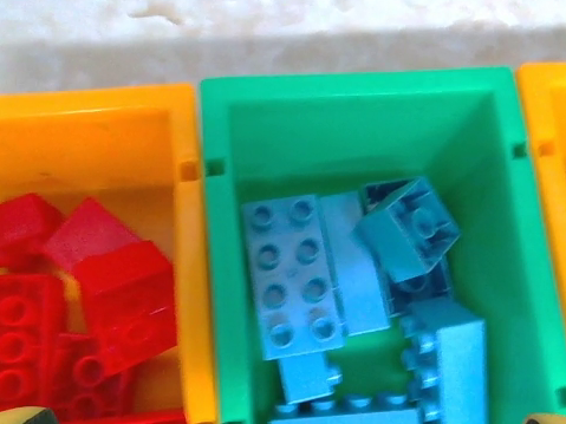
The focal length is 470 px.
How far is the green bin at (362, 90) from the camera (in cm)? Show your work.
Physical size ≈ 11.9 cm
Opposite edges: (213, 314), (555, 288)
Size in pixels = √((555 − 213)² + (314 − 288)²) = 343 px
Depth = focal length × physical size ÷ size in pixels = 470 × 11.9 ÷ 343 = 16.3 cm
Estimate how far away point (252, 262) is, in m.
0.184
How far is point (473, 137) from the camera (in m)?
0.192
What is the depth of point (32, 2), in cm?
25.6
